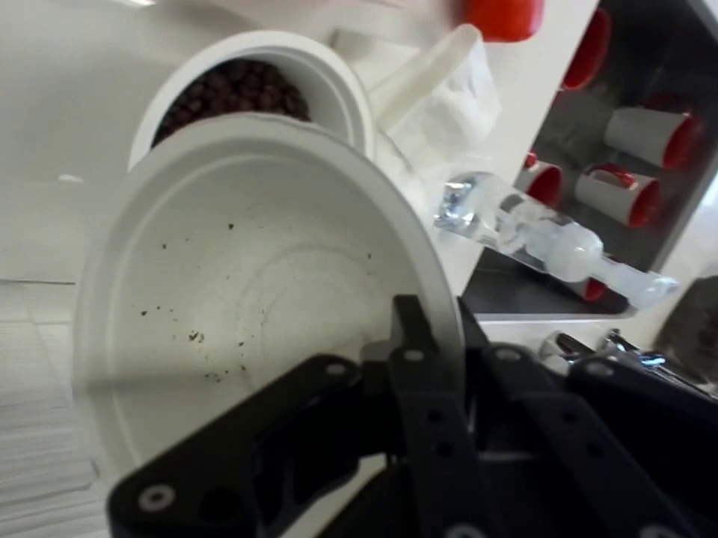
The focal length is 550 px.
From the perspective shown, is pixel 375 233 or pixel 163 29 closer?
pixel 375 233

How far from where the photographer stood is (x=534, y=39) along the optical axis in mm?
477

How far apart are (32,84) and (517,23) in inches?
12.12

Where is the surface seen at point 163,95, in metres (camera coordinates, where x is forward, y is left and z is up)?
(0.245, 0.089, 0.079)

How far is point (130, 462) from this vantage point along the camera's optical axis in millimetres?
195

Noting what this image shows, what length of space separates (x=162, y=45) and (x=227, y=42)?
56mm

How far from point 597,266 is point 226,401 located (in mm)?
320

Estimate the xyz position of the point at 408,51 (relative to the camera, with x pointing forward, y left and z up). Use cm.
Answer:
(37.8, -3.4, 14.9)

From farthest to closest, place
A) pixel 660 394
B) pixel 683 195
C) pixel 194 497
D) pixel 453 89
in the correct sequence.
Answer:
pixel 683 195
pixel 453 89
pixel 660 394
pixel 194 497

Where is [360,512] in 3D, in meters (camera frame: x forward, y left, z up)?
(0.084, 0.000, -0.037)

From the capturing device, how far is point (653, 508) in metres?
0.076

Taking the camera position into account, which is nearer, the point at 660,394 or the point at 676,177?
the point at 660,394

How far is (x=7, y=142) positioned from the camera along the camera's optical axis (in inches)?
10.22

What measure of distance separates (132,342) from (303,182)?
0.089 metres

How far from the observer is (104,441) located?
0.193 metres

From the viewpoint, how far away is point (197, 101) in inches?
11.17

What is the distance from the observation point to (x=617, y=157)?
973mm

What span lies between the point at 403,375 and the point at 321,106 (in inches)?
9.48

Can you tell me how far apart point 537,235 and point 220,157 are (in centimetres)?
33.8

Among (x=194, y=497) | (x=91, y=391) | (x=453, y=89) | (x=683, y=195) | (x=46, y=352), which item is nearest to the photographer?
(x=194, y=497)

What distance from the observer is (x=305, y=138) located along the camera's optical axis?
0.519 ft

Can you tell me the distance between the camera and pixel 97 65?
27.0 cm

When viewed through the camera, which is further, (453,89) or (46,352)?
(453,89)
